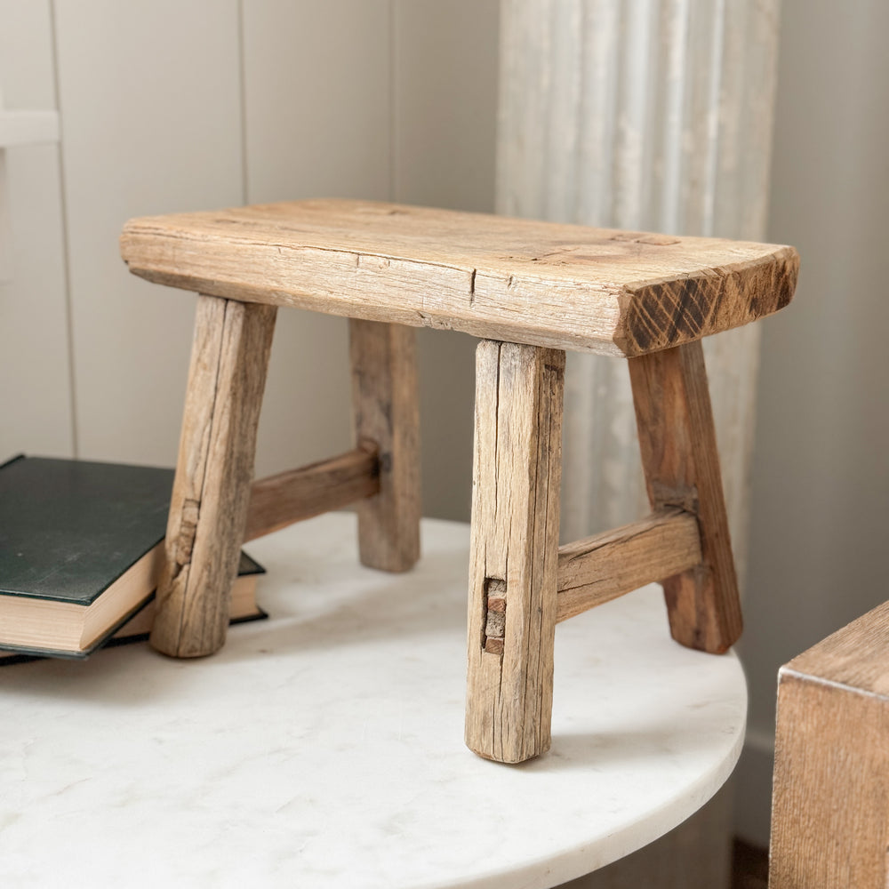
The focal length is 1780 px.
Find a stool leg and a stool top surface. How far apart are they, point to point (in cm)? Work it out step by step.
Stool leg: at (512, 550), depth ≈ 72.9 cm
Stool top surface: at (468, 269), depth ≈ 70.5 cm
Offset in the image plane ≈ 11.4 cm
Depth offset = 72.9 - 70.5 = 2.4 cm
Total distance = sqrt(offset in the image plane^2 + depth offset^2) = sqrt(11.4^2 + 2.4^2) = 11.6 cm
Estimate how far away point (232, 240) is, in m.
0.78
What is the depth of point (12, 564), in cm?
81.4
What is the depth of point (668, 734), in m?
0.79
